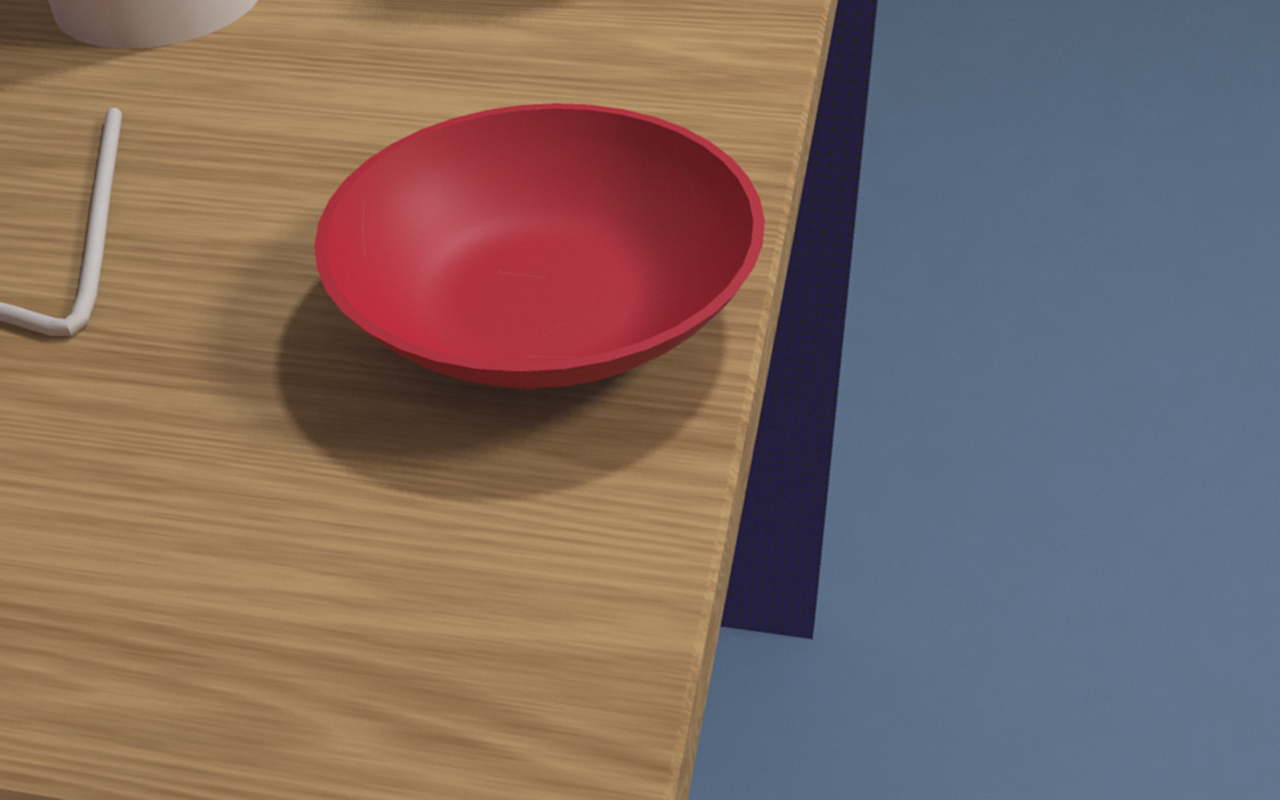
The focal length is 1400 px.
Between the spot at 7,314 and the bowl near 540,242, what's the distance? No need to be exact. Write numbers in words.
fifteen centimetres

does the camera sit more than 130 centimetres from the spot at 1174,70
yes

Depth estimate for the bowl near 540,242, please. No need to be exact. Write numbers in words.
forty centimetres

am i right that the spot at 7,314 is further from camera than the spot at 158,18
no

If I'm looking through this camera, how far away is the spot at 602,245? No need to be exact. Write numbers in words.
forty centimetres

